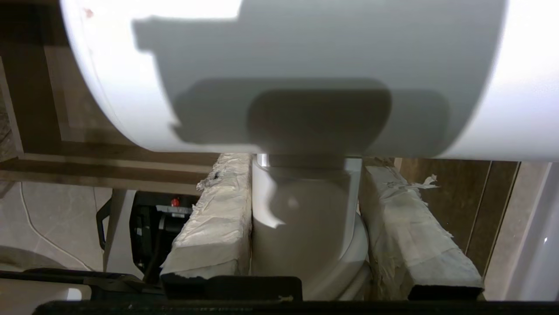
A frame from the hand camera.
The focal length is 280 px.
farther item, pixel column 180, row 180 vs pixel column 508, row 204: pixel column 180, row 180
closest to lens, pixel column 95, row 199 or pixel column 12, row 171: pixel column 12, row 171
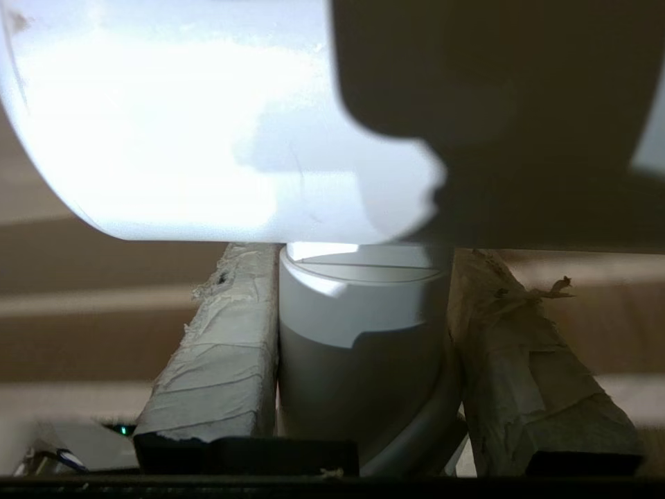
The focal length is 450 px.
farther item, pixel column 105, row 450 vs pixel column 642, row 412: pixel column 105, row 450
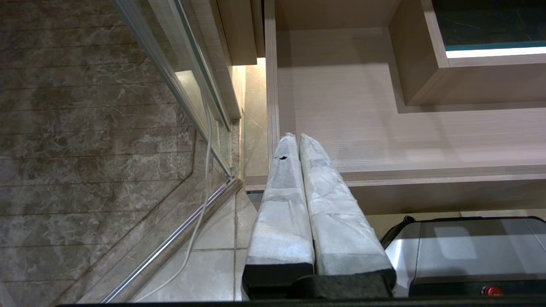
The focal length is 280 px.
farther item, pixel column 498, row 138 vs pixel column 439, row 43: pixel column 498, row 138
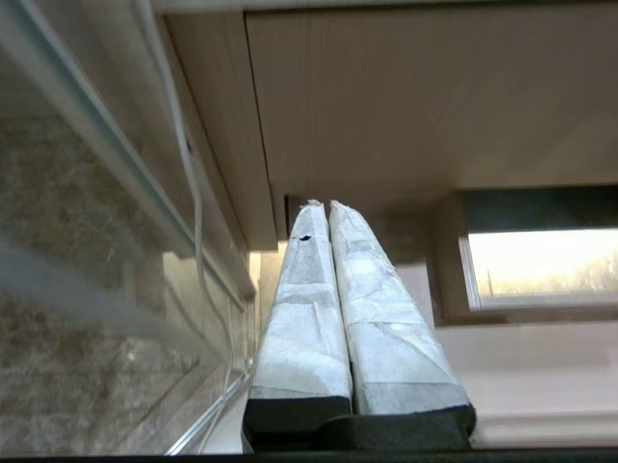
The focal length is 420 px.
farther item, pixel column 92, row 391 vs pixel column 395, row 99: pixel column 92, row 391
